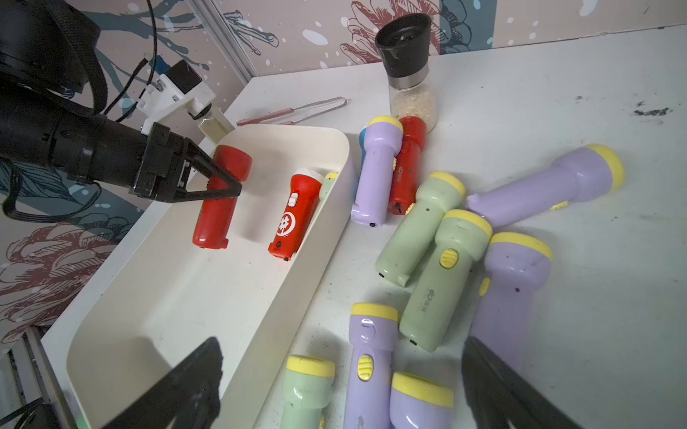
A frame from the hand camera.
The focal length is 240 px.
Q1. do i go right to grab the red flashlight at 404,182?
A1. yes

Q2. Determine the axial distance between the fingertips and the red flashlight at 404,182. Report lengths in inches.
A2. 8.0 inches

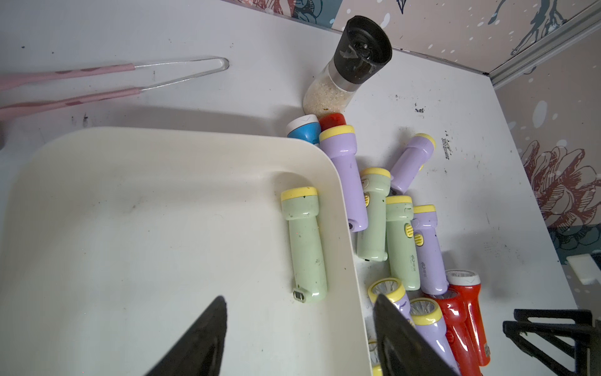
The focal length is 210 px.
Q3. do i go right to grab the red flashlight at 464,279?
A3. yes

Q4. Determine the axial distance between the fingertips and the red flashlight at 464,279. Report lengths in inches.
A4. 6.0 inches

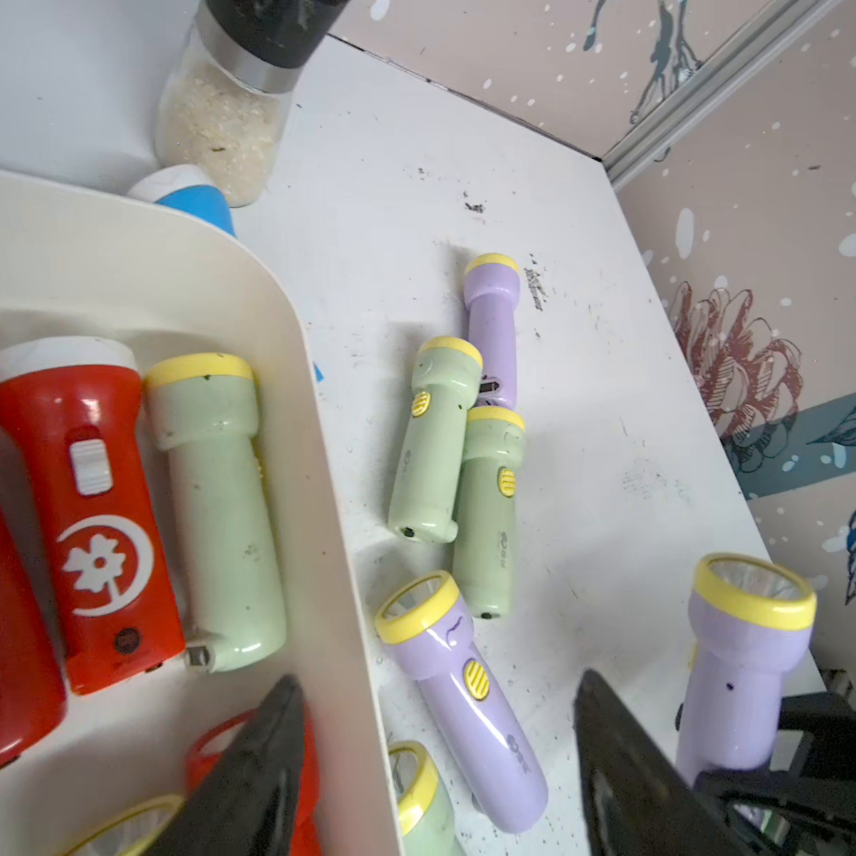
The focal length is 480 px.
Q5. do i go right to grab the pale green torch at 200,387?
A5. no

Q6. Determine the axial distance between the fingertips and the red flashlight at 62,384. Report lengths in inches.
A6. 3.6 inches

